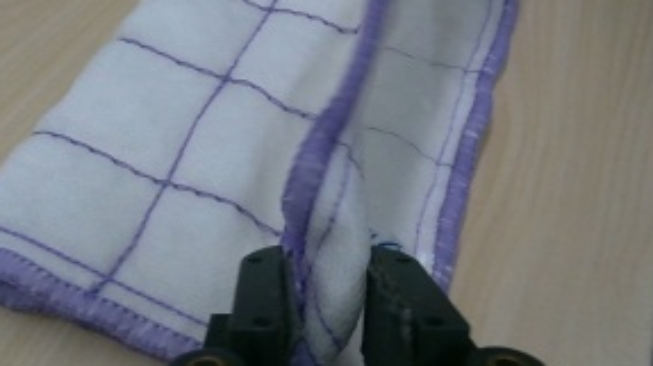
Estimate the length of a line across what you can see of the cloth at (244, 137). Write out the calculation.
Physical size ≈ 13.5 cm
Edge pixels: (87, 68), (458, 231)
Apparent size = √((458 − 87)² + (231 − 68)²) = 405 px
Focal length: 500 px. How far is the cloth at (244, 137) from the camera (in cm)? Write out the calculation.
Distance = focal length × physical size / apparent size = 500 × 13.5 / 405 = 16.7 cm
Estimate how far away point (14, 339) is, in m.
0.128
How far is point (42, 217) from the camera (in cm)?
13.8
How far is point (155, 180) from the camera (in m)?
0.151
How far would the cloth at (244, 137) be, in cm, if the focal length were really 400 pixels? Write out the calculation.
Distance = focal length × physical size / apparent size = 400 × 13.5 / 405 = 13.3 cm
